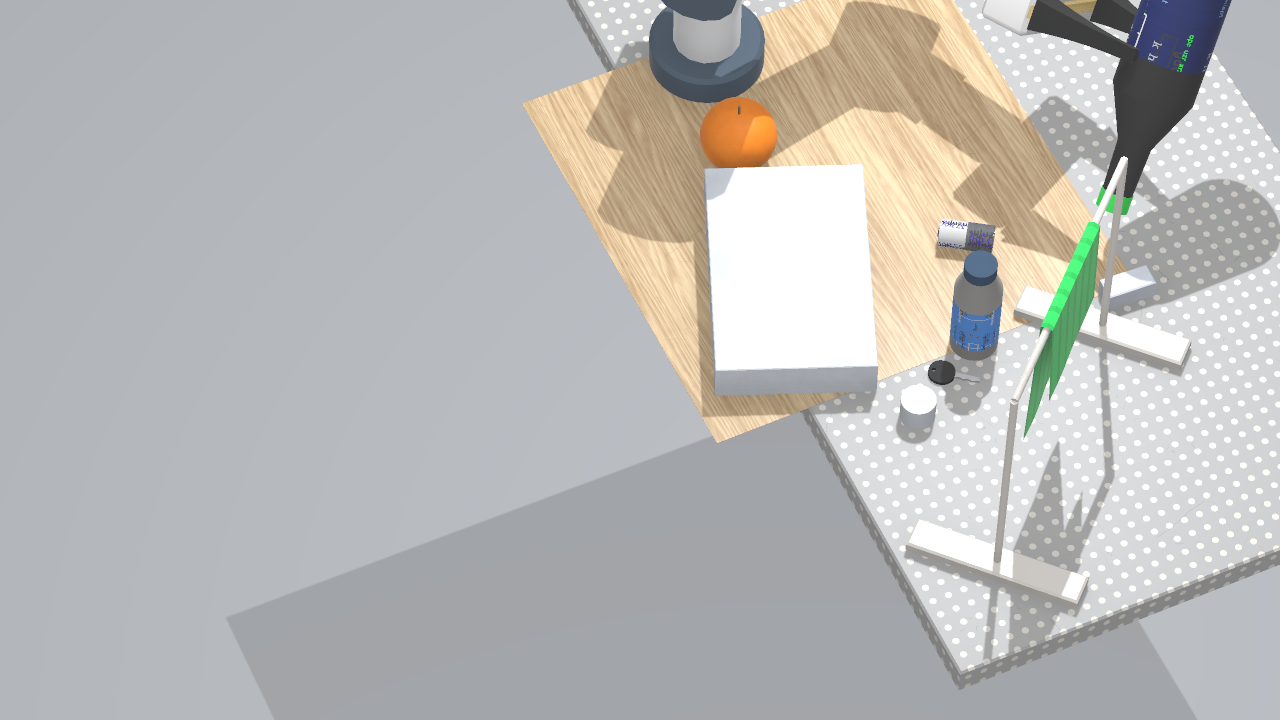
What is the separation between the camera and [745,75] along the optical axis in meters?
4.787

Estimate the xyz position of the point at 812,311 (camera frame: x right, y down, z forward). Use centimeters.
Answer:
(15.5, -4.4, 461.7)

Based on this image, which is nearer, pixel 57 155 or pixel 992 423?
pixel 992 423

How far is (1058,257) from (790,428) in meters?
1.071

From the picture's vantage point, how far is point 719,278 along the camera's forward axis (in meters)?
4.638

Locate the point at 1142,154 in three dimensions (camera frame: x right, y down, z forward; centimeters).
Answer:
(45.2, -18.5, 461.4)

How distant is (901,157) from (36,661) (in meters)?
1.302

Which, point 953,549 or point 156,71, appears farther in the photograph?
point 156,71

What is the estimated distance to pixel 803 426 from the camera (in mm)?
5739

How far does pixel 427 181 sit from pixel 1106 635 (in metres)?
0.974

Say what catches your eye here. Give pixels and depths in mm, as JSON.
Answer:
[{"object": "cap", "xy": [918, 407], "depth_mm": 4576}, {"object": "key", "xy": [947, 373], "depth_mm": 4624}]

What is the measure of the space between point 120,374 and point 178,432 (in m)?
0.105

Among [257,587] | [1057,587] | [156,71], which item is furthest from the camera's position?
[156,71]

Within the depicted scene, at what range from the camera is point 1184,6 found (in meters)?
4.538

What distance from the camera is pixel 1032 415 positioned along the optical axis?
4.478 metres

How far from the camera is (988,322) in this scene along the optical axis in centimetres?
459.1

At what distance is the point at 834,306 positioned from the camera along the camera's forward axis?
4620 mm

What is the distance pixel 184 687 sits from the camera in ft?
18.179
